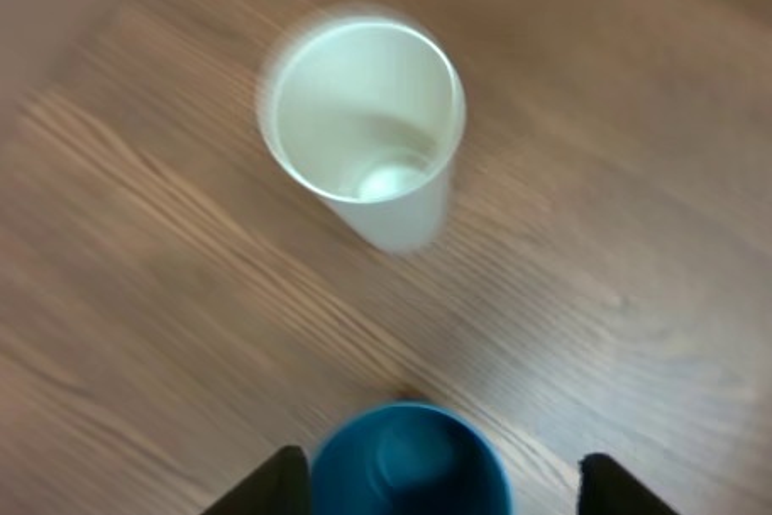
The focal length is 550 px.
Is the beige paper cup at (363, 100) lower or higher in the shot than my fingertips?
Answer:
higher
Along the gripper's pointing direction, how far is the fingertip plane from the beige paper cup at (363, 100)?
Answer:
approx. 24.8 cm
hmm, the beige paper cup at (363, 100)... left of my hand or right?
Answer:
left
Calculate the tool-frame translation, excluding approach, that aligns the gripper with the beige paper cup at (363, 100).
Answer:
left: 4.8 cm, up: 2.6 cm
